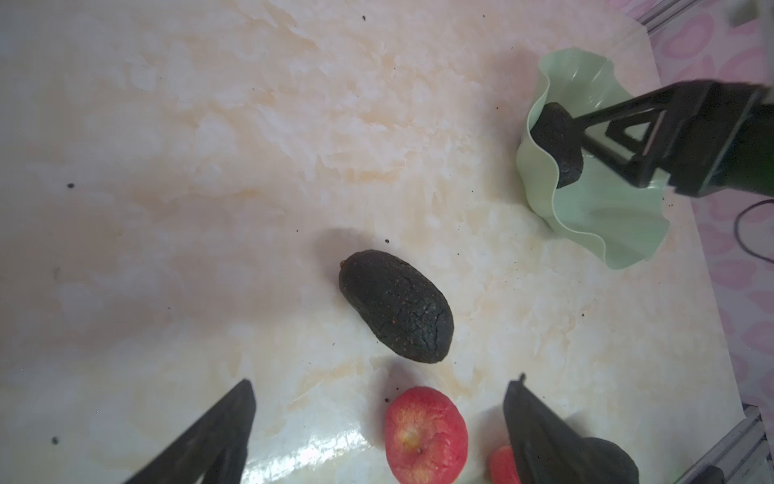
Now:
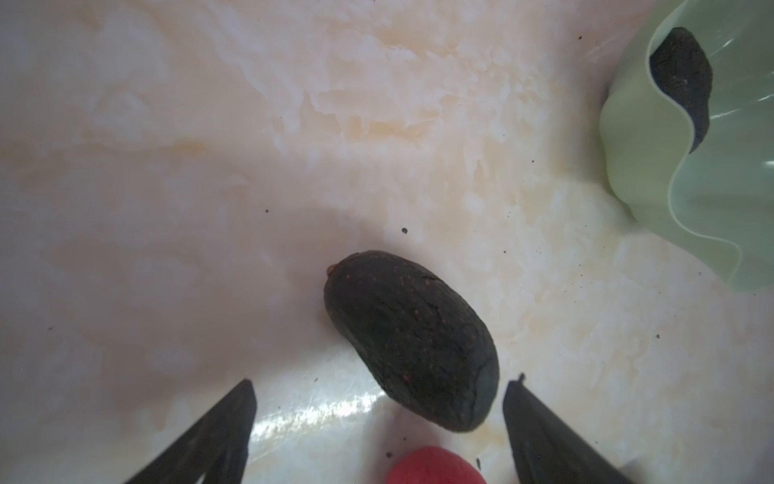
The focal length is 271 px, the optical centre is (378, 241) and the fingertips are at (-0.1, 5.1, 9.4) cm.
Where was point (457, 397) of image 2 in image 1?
[425, 332]
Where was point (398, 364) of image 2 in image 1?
[388, 314]
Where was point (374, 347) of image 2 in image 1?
[373, 305]
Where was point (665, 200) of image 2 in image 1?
[552, 211]
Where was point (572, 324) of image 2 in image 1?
[513, 305]
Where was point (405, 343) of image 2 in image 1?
[392, 300]
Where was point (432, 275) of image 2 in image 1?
[406, 263]
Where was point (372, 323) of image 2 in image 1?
[371, 290]
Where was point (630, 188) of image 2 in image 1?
[539, 206]
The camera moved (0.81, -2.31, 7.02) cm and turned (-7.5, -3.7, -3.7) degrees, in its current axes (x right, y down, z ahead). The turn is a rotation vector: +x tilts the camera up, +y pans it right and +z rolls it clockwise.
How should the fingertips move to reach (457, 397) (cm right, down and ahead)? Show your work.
Match in image 1: (425, 332)
Lens distortion: small
Corrected for the turn = (425, 332) rotated by (7.5, 3.7, 3.7) degrees = (437, 298)
Disparity in y = 298 - 397 = -99 px
Pixels from centre = 298 - 241 = 57 px
Depth = (focal length * move down - pixels from centre * move ahead) / disparity = (271 * (-2.31) - 57 * 7.02) / (-99) = (-626.01 - 400.14) / (-99) = -1026.15 / (-99) = 10.4 cm
Right of the camera ~ 3.0 cm
Down from the camera ~ 5.6 cm
From the fingertips = (right, down, depth) - fingertips = (3.0, 5.6, 10.4) - (-0.1, 5.1, 9.4) = (3.1, 0.5, 1.0) cm
Is that point where the fingertips would close? maybe
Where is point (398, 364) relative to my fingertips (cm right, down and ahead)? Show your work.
Match in image 1: (388, 314)
Lens distortion: small
Corrected for the turn = (388, 314) rotated by (7.5, 3.7, 3.7) degrees = (402, 278)
Disparity in y = 278 - 364 = -86 px
Pixels from centre = 278 - 241 = 37 px
Depth = (focal length * move down - pixels from centre * move ahead) / disparity = (271 * (-2.31) - 37 * 7.02) / (-86) = (-626.01 - 259.74) / (-86) = -885.75 / (-86) = 10.3 cm
Right of the camera ~ 0.8 cm
Down from the camera ~ 4.4 cm
From the fingertips = (right, down, depth) - fingertips = (0.8, 4.4, 10.3) - (-0.1, 5.1, 9.4) = (0.9, -0.7, 0.9) cm
Is that point where the fingertips would close? maybe
